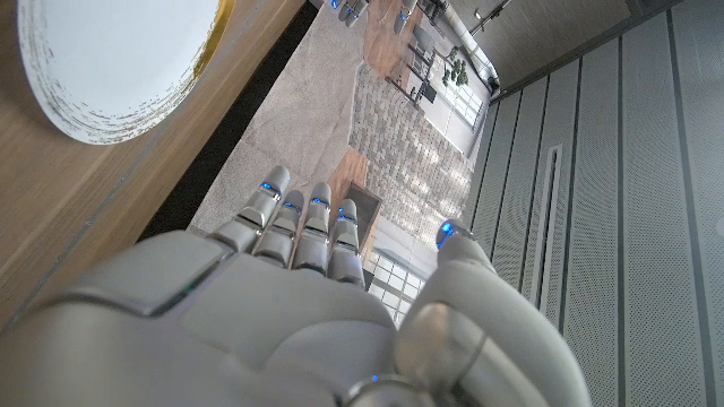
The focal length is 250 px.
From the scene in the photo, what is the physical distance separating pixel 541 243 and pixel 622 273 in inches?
14.00

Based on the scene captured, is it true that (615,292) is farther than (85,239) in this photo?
Yes

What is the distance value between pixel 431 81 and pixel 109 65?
981 mm

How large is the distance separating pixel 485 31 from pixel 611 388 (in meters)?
2.187

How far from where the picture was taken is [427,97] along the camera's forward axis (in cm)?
96.2

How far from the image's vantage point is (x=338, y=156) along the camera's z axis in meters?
0.749

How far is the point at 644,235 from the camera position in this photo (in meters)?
1.072

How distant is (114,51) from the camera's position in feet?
0.710

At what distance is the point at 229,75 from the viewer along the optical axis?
515mm

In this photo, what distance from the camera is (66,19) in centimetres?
16.5

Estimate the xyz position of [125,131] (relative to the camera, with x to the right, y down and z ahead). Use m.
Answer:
(-0.247, -0.077, 0.267)

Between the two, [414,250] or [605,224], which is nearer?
[414,250]

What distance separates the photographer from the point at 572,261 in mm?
1237

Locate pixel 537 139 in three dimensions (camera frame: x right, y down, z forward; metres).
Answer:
(1.281, -0.460, 1.776)

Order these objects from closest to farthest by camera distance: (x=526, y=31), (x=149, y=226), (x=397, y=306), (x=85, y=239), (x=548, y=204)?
1. (x=85, y=239)
2. (x=149, y=226)
3. (x=397, y=306)
4. (x=548, y=204)
5. (x=526, y=31)

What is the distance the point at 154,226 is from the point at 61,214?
1.000 ft

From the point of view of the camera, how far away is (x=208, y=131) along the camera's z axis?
1.946ft

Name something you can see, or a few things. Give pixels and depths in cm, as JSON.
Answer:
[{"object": "plate", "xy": [108, 57], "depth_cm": 21.2}]
